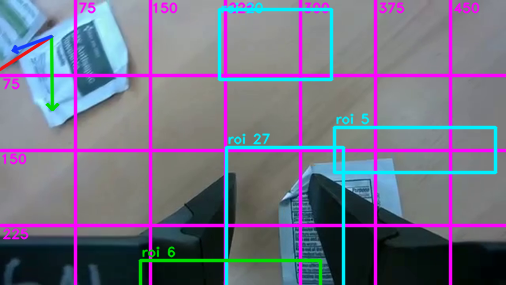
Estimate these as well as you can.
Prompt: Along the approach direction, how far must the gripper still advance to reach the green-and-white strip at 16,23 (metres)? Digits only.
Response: 0.064

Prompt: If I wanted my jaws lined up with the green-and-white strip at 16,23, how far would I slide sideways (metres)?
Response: left: 0.148

